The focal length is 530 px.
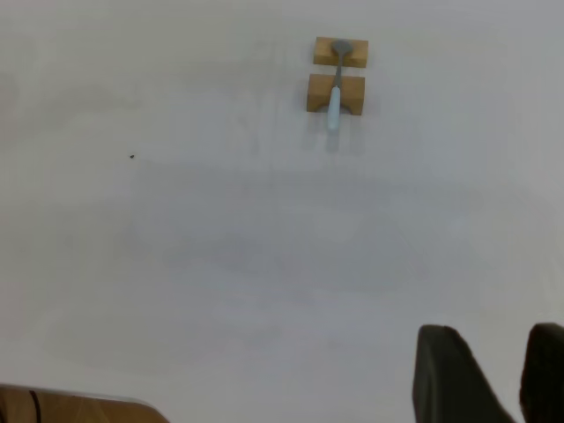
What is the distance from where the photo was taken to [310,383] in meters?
0.446

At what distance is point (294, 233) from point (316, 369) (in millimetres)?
129

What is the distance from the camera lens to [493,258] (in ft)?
1.639

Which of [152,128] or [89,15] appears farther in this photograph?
[89,15]

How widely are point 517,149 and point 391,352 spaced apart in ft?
0.849

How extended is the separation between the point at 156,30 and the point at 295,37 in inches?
6.50

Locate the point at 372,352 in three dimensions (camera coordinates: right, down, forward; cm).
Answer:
(8.0, 11.7, 45.8)

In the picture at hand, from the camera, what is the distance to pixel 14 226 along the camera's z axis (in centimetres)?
51.7

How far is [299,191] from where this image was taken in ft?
1.756

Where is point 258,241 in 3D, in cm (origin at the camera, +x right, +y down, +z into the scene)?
(-1.8, 2.4, 50.9)

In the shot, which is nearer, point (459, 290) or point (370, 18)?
point (459, 290)

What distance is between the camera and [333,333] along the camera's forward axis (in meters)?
0.466

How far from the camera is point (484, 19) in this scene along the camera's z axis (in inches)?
25.43

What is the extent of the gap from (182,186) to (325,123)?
0.546 feet

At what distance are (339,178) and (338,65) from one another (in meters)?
0.145

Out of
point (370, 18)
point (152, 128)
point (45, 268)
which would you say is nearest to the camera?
point (45, 268)

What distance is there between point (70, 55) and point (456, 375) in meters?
0.626

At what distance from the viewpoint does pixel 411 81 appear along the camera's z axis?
23.69 inches

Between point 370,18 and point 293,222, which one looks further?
point 370,18

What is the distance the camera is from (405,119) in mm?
577

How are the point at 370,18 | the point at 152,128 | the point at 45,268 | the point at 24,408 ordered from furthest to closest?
the point at 370,18, the point at 152,128, the point at 45,268, the point at 24,408

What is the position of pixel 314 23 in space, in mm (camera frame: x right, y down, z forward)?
(43, -231, 645)

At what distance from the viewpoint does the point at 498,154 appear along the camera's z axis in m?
0.555
